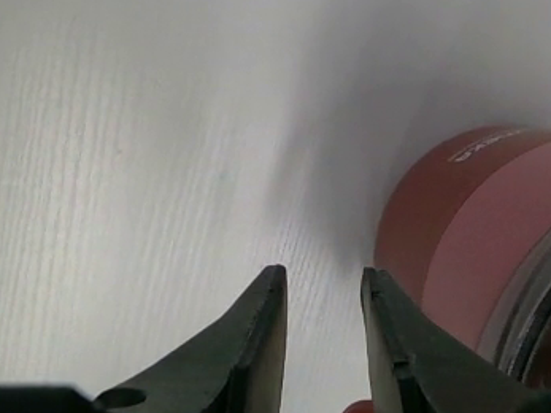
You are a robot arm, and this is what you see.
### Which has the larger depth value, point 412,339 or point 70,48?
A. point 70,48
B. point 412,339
A

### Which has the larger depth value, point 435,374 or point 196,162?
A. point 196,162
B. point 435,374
A

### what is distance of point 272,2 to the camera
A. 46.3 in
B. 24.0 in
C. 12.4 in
C

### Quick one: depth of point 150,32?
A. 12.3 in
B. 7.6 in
A

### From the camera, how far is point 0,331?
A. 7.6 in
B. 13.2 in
B

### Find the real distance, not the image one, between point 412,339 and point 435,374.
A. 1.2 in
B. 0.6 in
B

